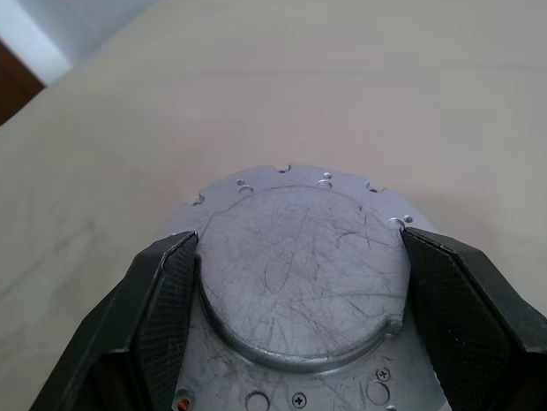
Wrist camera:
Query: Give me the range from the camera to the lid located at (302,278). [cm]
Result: 9.0 centimeters
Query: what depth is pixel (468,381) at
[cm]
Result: 6.6 centimeters
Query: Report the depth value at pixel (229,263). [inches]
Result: 3.7 inches
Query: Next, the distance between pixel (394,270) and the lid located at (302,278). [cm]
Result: 2.5 centimeters
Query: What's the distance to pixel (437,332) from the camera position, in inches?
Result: 3.1 inches
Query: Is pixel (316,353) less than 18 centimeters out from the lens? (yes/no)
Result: yes
